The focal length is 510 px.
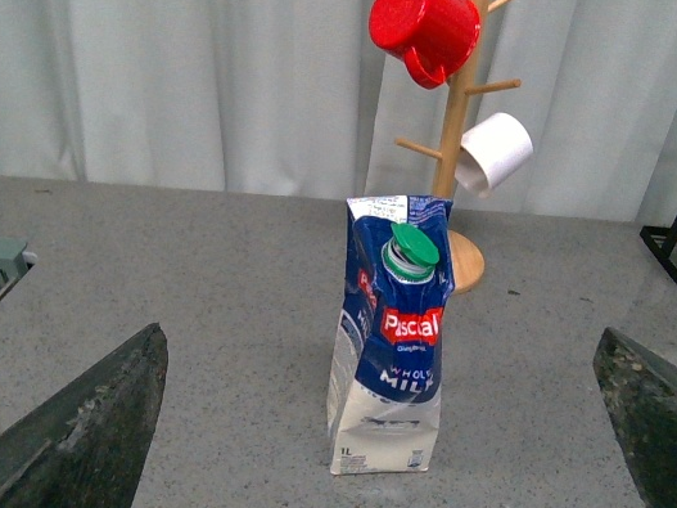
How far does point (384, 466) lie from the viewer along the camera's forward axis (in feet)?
1.231

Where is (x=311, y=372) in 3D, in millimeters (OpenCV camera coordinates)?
(-24, 106, 461)

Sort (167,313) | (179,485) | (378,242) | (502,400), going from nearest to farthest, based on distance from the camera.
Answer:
(378,242), (179,485), (502,400), (167,313)

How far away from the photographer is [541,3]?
56.9 centimetres

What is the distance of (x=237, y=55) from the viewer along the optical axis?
63.0cm

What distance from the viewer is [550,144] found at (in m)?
0.677

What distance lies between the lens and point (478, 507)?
0.367 m

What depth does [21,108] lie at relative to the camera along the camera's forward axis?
2.213 ft

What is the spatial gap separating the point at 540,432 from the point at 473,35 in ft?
1.103

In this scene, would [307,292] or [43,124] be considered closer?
[307,292]

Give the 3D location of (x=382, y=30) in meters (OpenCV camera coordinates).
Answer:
(0.036, -0.188, 0.429)

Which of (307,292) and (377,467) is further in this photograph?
(307,292)

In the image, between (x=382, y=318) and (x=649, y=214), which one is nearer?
(x=382, y=318)

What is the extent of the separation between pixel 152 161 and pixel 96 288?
0.241 metres

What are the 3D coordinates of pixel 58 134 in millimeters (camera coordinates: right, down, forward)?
(-392, -167, 705)

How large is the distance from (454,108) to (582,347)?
0.268 m

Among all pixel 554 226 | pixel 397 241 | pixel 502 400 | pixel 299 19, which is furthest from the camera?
pixel 554 226

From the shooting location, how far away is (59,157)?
0.720 meters

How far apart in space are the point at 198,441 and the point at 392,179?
0.433 m

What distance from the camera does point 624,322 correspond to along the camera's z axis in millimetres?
551

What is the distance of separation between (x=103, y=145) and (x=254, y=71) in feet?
0.798

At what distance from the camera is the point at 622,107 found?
640 millimetres

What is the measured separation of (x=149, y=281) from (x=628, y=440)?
1.738 ft
